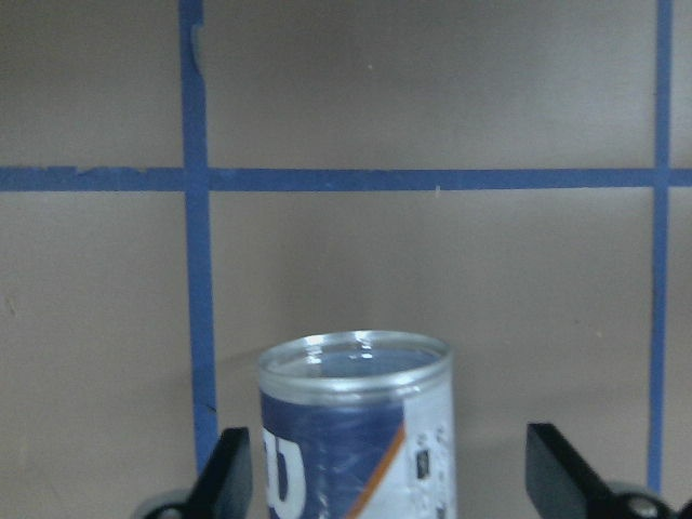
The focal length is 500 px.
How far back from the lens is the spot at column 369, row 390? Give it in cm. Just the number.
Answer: 16.5
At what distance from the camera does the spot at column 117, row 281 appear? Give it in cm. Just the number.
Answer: 20.3
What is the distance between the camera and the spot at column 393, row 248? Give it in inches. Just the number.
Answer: 9.2
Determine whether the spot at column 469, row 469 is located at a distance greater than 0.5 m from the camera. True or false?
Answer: false
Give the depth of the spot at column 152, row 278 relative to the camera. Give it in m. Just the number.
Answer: 0.207
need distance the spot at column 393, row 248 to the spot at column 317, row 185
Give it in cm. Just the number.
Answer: 4.5
